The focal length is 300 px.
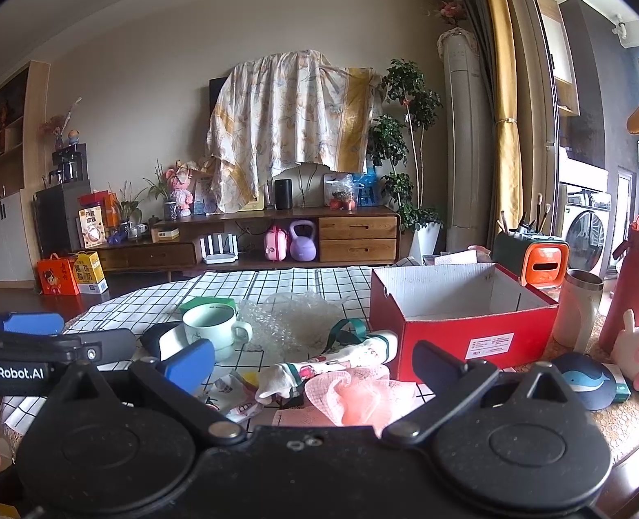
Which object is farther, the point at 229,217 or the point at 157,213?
the point at 157,213

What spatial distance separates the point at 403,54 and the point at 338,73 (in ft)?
1.73

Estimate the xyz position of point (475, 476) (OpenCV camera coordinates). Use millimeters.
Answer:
(28, 38, 38)

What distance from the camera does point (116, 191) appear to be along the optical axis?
2.11 m

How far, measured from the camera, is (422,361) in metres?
0.11

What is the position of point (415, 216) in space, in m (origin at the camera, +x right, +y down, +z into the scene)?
(0.612, -0.279, 1.872)

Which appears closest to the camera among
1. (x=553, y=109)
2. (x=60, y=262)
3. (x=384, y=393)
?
(x=384, y=393)

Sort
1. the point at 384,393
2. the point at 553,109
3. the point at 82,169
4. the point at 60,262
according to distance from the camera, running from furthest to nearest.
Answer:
the point at 82,169
the point at 60,262
the point at 553,109
the point at 384,393

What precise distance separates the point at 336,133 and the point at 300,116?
0.896 feet

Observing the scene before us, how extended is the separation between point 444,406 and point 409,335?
1.027 feet

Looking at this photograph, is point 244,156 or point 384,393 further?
point 244,156

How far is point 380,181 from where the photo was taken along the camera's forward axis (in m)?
2.12

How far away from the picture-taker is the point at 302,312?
24.11 inches

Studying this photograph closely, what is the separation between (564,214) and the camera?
58.14 inches

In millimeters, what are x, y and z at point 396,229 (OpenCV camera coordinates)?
(488, -196, 1897)

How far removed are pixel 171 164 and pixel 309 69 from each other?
1.25m

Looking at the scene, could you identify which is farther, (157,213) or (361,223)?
(157,213)

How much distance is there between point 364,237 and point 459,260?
1287 millimetres

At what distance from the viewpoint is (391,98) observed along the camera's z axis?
176.3 centimetres

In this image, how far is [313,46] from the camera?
1.82 meters

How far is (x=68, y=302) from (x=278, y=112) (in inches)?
84.03

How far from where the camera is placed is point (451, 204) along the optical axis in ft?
6.31

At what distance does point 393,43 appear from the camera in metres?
1.77
